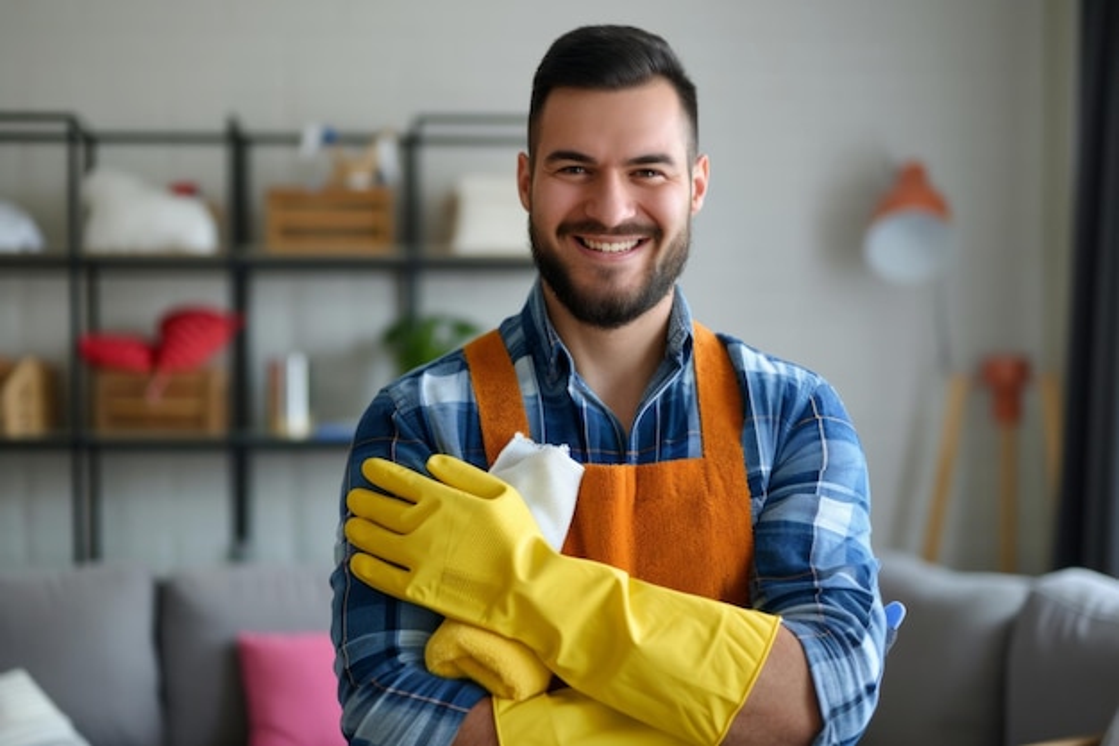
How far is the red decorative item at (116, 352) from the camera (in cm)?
384.4
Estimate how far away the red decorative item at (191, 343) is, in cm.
388.1
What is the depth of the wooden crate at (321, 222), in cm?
392.0
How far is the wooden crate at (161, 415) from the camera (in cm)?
389.8
